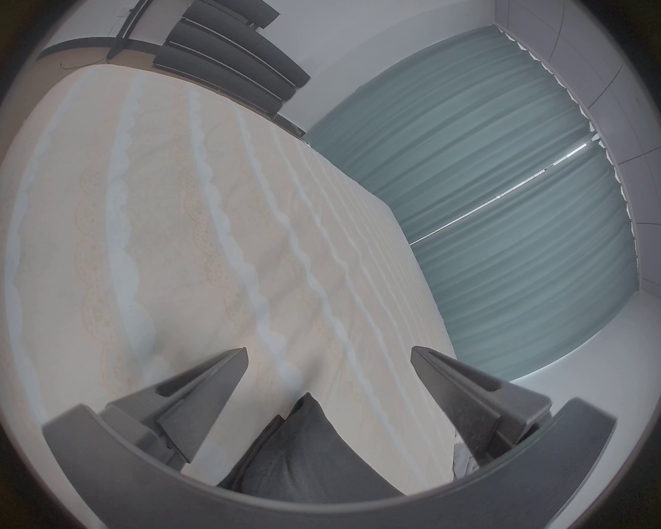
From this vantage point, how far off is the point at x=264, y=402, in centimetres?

9.6 cm.

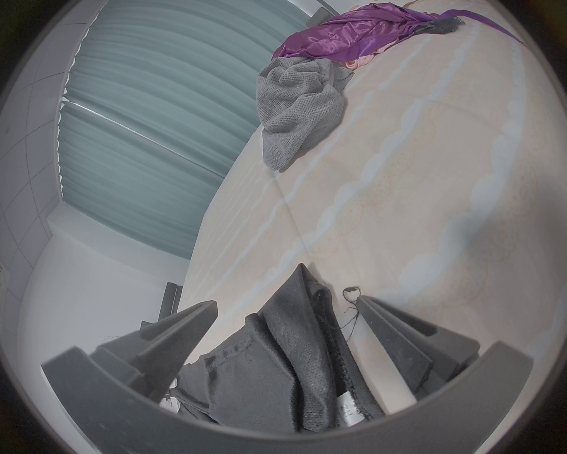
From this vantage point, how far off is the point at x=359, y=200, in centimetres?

10.6 cm.

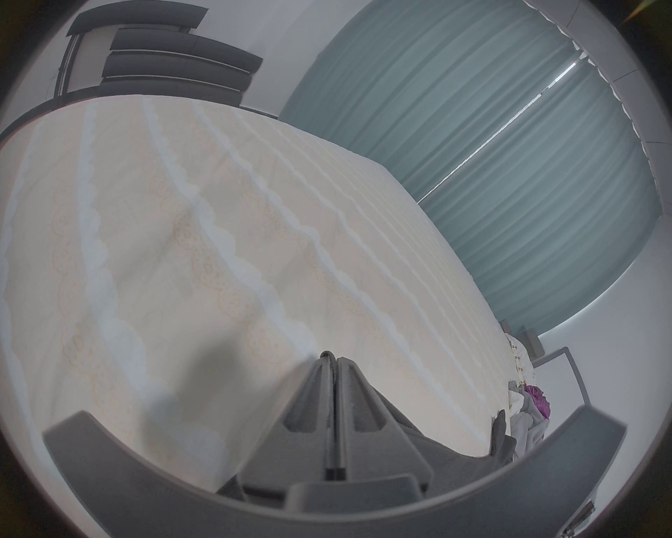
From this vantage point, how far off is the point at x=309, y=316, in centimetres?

12.3 cm.

